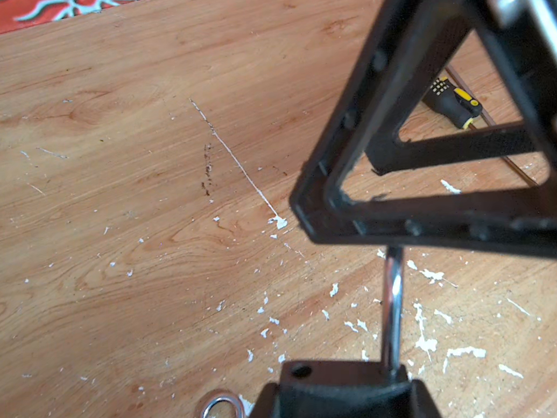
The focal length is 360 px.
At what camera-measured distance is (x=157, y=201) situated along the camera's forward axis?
36.1cm

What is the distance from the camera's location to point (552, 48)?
45mm

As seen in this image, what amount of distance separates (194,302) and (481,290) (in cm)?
24.3

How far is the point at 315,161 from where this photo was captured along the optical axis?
0.295 feet

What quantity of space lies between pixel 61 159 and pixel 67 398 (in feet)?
0.68

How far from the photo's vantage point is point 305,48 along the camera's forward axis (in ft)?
1.47

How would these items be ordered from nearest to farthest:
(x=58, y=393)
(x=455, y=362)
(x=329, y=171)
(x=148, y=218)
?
(x=329, y=171), (x=455, y=362), (x=58, y=393), (x=148, y=218)

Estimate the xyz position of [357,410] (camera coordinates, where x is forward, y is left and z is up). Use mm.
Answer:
(82, -18, -42)

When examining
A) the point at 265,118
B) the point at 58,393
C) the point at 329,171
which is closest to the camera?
the point at 329,171

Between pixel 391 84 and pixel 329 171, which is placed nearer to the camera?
pixel 391 84

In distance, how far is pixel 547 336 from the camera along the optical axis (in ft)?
0.89

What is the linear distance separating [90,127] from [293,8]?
0.28 metres

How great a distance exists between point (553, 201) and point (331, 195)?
1.92 inches

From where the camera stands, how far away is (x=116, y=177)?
377mm

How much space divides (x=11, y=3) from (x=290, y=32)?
1.090ft

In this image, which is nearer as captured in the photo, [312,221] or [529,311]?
[312,221]

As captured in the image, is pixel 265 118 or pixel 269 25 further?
pixel 269 25

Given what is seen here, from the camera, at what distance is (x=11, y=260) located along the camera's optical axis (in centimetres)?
34.5

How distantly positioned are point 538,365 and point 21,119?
52.9 cm

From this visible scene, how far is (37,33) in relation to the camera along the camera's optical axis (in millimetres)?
480

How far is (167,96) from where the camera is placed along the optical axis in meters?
0.42

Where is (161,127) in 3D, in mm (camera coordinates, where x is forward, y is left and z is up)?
(402, 117, 81)

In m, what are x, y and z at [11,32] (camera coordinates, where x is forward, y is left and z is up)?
(0.482, 0.308, 0.196)
